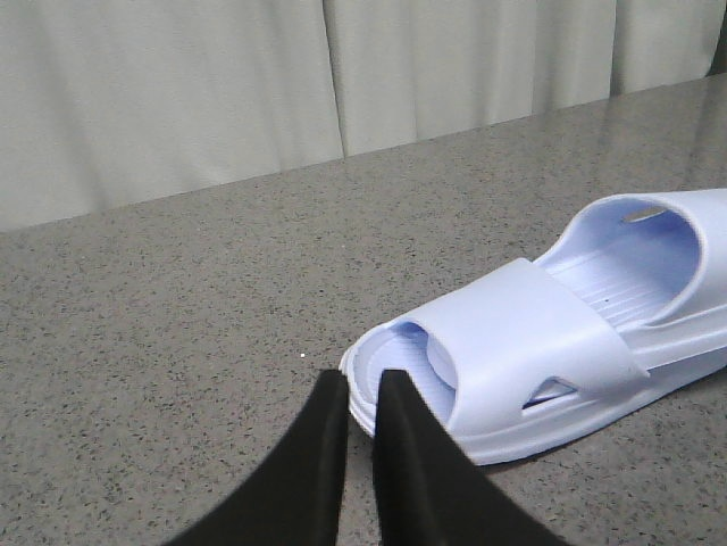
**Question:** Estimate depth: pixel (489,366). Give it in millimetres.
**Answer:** 252 mm

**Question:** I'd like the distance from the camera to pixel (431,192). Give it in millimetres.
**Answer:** 530 mm

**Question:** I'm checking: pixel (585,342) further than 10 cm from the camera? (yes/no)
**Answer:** Yes

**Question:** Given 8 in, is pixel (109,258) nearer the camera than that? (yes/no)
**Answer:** No

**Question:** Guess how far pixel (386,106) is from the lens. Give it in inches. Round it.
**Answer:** 24 in

